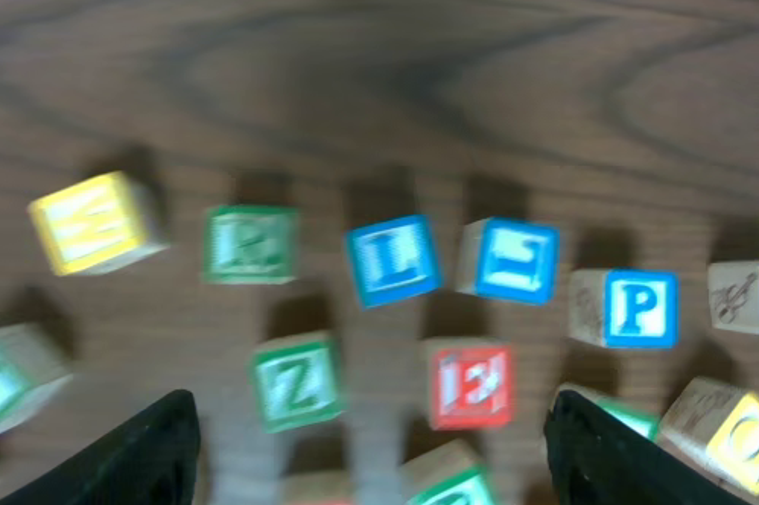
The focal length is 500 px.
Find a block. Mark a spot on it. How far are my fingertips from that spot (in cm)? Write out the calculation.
Where the fingertips would meet: pixel (363, 420), depth ≈ 9.5 cm
Block: pixel (96, 222), depth ≈ 18.3 cm
Forward = object depth - fingertip depth = 18.3 - 9.5 = 8.8 cm
Right of the fingertips ≈ -10.0 cm
Down from the fingertips ≈ -4.2 cm
Straight-line distance = √(forward² + right² + down²) = √(8.8² + (-10.0)² + (-4.2)²) = 14.0 cm
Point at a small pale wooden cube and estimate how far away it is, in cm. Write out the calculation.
Pixel: (724, 426)
Edges: (705, 466), (756, 395)
Span in pixels = √((756 - 705)² + (466 - 395)²) = 87 px
Physical span ≈ 3.5 cm
Depth = focal length · physical span / span in pixels = 500 · 3.5 / 87 = 20.1 cm
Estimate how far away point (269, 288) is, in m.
0.217
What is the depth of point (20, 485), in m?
0.205
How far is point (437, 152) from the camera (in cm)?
22.6
